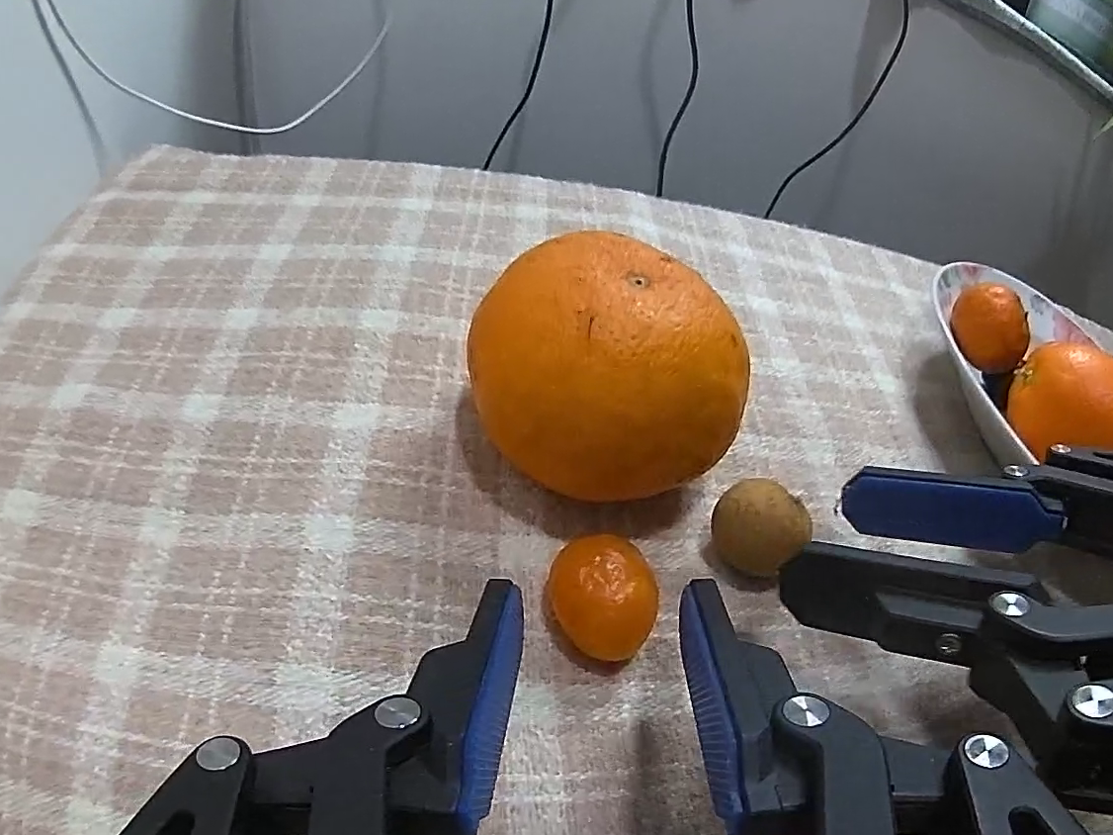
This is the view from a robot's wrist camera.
The span of the large orange seen at (611, 370) from edge to edge is seven centimetres.
The camera sees the large orange seen at (611, 370) at a depth of thirteen centimetres.
